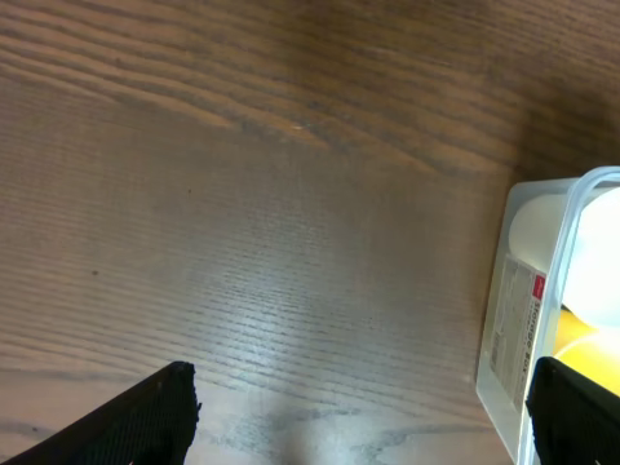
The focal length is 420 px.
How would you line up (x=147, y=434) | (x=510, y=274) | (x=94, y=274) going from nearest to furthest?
(x=147, y=434), (x=510, y=274), (x=94, y=274)

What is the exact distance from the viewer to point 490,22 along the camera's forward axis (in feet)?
0.87

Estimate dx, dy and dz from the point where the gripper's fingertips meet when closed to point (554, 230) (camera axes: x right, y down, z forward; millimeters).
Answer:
(112, -35, 101)

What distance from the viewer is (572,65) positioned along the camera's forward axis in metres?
0.27

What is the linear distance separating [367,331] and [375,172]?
113 millimetres

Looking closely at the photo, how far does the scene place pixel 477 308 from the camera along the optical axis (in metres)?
0.29

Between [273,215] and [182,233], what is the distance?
2.41 inches

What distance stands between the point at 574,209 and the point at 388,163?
123 millimetres

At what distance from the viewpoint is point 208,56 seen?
27.3 centimetres

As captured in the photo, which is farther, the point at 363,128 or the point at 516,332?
the point at 363,128

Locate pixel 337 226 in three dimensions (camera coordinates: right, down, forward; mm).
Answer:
(20, -4, 288)

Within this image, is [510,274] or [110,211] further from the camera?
[110,211]

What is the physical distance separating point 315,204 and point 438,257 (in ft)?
0.31

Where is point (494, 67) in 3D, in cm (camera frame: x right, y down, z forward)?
(12.3, -11.0, 26.9)

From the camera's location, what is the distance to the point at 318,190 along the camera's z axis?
0.28 metres

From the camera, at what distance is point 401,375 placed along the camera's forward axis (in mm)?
303

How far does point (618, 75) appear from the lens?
0.27 metres

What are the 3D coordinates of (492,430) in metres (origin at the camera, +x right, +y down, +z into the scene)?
(0.141, 0.154, 0.309)

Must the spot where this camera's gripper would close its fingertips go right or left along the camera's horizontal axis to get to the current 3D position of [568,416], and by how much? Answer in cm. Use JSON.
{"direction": "right", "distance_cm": 3.9}

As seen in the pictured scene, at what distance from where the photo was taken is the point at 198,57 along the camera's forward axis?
10.74 inches

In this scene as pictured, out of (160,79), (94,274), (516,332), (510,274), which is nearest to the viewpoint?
(516,332)

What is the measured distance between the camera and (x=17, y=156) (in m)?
0.28

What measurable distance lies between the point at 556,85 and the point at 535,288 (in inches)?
5.99

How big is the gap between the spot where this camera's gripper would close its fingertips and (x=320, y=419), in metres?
0.24

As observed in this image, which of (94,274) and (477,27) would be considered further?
(94,274)

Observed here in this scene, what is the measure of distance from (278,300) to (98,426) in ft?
0.75

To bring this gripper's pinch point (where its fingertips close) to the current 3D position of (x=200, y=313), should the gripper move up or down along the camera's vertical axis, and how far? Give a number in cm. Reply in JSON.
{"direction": "down", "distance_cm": 2.2}
